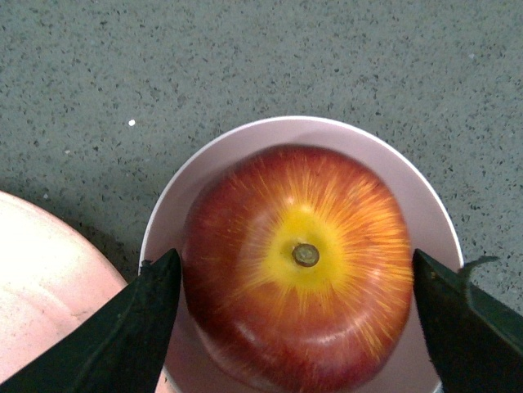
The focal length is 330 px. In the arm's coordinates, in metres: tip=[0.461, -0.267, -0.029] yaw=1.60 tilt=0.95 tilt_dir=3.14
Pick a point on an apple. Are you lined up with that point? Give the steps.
Apple: at (298, 262)
Going straight down, the gripper lands at: (294, 260)
Gap right in the image: about -0.002 m
Gap up in the image: about -0.005 m
Image right, in the arm's axes = (cos(yaw), sin(yaw)) = (cos(1.60), sin(1.60)) = (-0.029, 1.000)
Image up, in the arm's axes = (-sin(yaw), cos(yaw)) = (-1.000, -0.029)
Move = gap right * image right + gap up * image up = -0.002 * (-0.029, 1.000) + (-0.005) * (-1.000, -0.029) = (0.005, -0.002) m
Target = tip + move = (0.461, -0.267) + (0.005, -0.002) = (0.466, -0.269) m
Distance to move = sqrt(0.005^2 + (-0.002)^2) = 0.005 m
Lined up (within 0.02 m)? 0.005 < 0.02, so yes
